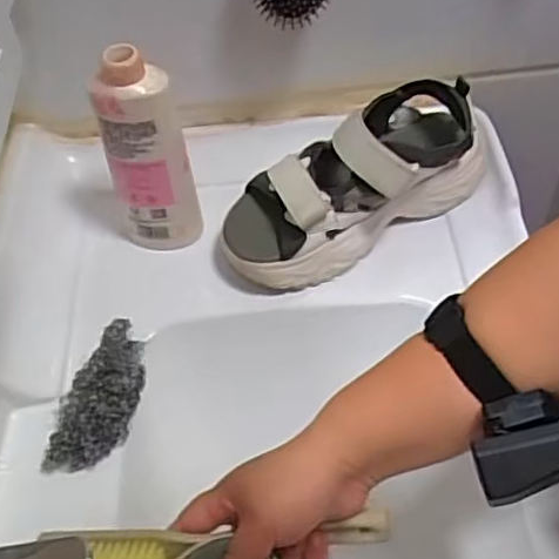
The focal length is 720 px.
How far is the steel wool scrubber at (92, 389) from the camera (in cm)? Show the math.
Endpoints: (126, 319), (72, 473)
Real size ≈ 12.3 cm
Size in pixels = √((126 − 72)² + (473 − 319)²) = 163 px
Distance = focal length × real size / size in pixels = 720 × 12.3 / 163 = 54.3 cm
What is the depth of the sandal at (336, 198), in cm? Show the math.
Endpoints: (226, 264), (475, 116)
Real size ≈ 24.7 cm
Size in pixels = √((475 − 226)² + (264 − 116)²) = 290 px
Distance = focal length × real size / size in pixels = 720 × 24.7 / 290 = 61.3 cm
